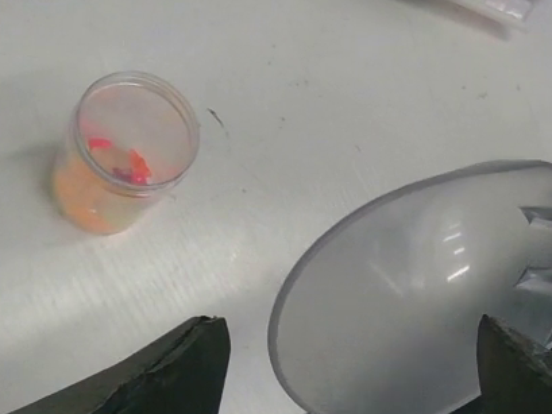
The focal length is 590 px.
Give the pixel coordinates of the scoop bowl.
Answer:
(409, 298)

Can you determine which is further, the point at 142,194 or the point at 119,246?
the point at 119,246

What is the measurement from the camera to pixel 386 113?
53.3 cm

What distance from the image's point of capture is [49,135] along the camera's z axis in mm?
409

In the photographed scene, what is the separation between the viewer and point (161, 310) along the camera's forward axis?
0.411 meters

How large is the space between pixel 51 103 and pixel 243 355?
8.44 inches

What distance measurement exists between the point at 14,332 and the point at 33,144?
0.120m

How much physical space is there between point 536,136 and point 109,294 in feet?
1.547

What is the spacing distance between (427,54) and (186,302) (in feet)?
1.113

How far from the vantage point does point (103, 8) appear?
44.4 centimetres

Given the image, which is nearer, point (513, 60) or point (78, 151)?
point (78, 151)

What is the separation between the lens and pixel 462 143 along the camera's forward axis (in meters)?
0.567

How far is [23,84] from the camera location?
409 millimetres

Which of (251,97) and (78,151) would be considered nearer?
(78,151)

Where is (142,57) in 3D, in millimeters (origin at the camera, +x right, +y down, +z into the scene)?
(-94, -107, 448)

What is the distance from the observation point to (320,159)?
49.3cm

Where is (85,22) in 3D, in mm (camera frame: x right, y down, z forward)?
(-129, -127, 437)

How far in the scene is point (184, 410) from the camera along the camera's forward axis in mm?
115
